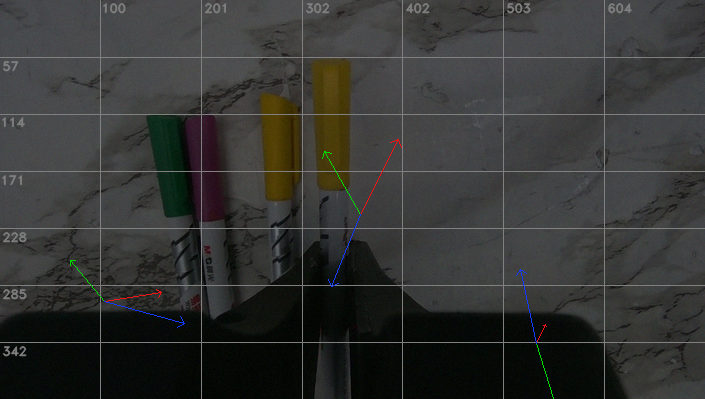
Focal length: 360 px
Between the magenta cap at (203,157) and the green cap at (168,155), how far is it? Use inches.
0.5 inches

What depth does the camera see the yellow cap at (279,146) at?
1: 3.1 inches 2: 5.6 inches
2

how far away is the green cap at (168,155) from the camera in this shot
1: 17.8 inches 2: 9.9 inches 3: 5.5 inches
3

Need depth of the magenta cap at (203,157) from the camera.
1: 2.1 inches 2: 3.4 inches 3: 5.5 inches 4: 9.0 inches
3

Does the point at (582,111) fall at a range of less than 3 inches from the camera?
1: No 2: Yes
1

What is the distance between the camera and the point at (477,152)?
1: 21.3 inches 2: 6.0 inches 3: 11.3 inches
2

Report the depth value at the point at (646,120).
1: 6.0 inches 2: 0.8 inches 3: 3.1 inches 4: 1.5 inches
1

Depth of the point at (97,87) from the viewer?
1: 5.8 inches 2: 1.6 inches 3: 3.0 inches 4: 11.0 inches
1

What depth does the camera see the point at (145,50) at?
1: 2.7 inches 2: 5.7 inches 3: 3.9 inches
2

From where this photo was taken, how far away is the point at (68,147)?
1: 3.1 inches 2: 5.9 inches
2

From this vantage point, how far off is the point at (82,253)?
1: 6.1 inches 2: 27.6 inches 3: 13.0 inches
1

